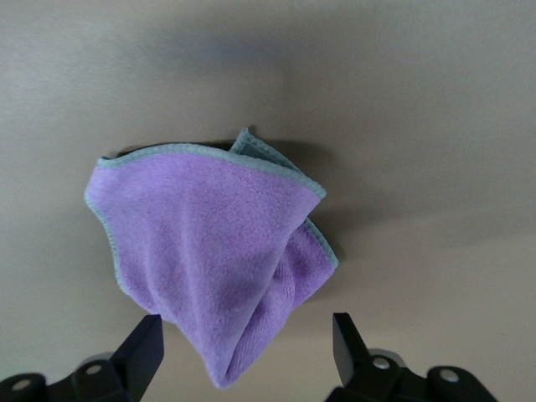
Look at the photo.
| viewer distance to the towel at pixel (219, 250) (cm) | 18 |
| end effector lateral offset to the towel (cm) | left 2 |
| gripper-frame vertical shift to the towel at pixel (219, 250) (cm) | up 3 |
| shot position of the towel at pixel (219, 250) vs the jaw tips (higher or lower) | higher |
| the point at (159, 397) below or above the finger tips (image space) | below |
